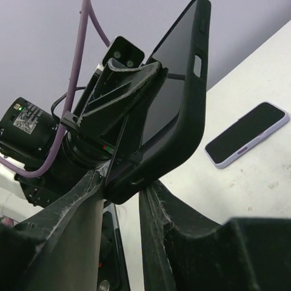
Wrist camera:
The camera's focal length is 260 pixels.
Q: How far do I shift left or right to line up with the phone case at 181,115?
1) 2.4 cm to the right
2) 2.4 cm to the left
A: 1
